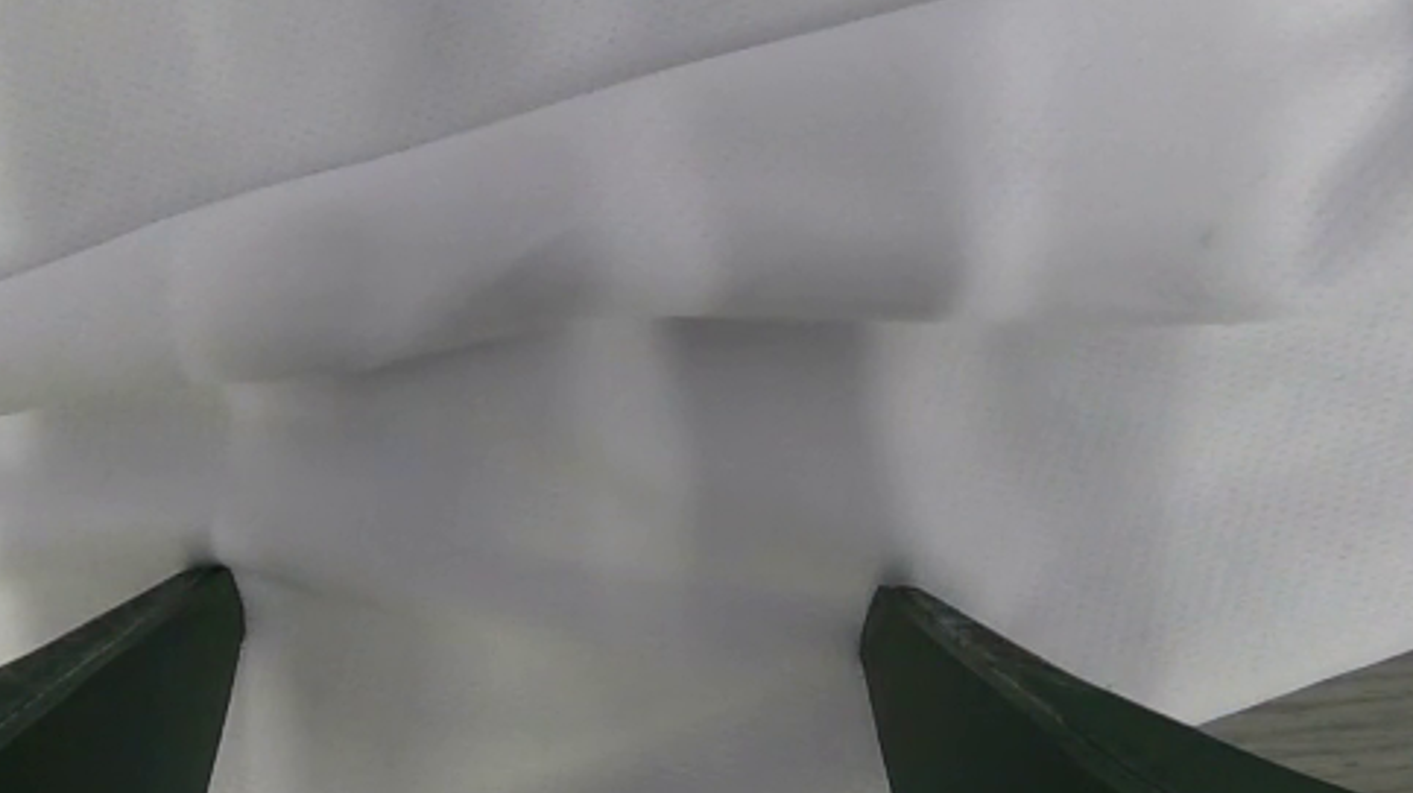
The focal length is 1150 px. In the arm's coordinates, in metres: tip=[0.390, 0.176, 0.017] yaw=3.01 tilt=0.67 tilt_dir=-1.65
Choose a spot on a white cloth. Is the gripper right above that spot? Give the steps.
White cloth: pixel (563, 218)
Spot straight below the gripper: (545, 614)
Error right in the image ≈ 0.002 m
Error up in the image ≈ 0.051 m
Image right, in the arm's axes = (cos(yaw), sin(yaw)) = (cos(3.01), sin(3.01)) = (-0.991, 0.131)
Image up, in the arm's axes = (-sin(yaw), cos(yaw)) = (-0.131, -0.991)
Move = error right × image right + error up × image up = 0.002 × (-0.991, 0.131) + 0.051 × (-0.131, -0.991) = (-0.009, -0.050) m
New position = tip + move = (0.390, 0.176) + (-0.009, -0.050) = (0.381, 0.126) m
Distance to move = √((-0.009)² + (-0.050)²) = 0.051 m
Lined up (within 0.02 m)? 0.051 ≥ 0.02, so no
